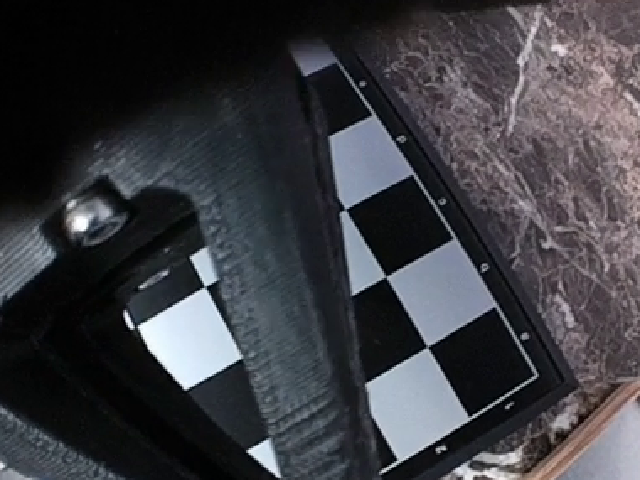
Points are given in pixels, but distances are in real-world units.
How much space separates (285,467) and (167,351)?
0.535 ft

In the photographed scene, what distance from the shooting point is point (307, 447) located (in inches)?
2.46

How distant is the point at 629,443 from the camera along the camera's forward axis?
0.704ft

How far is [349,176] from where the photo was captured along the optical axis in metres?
0.234

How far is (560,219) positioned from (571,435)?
0.095 metres

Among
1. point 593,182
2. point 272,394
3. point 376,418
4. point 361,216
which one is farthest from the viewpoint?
point 593,182

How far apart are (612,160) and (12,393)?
0.876 feet

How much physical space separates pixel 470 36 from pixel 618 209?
0.112m

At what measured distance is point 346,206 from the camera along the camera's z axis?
23.1cm

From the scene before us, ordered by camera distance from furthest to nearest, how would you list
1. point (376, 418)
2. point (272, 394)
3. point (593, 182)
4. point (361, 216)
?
1. point (593, 182)
2. point (361, 216)
3. point (376, 418)
4. point (272, 394)

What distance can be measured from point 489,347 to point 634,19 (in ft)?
0.695

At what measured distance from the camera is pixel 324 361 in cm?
6.0

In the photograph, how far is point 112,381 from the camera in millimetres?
81

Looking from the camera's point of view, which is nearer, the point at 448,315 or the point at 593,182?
the point at 448,315

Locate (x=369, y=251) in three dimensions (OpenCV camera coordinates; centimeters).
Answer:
(1.9, 0.5, 22.5)

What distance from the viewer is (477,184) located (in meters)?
0.251

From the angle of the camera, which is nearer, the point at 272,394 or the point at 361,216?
the point at 272,394

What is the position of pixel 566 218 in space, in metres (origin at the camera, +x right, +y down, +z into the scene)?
(0.111, -0.012, 0.245)

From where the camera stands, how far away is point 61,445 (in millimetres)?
63

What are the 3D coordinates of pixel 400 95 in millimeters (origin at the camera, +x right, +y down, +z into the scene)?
(34, -63, 246)

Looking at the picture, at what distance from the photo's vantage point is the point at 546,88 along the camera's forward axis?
0.868 ft

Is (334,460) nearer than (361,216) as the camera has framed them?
Yes
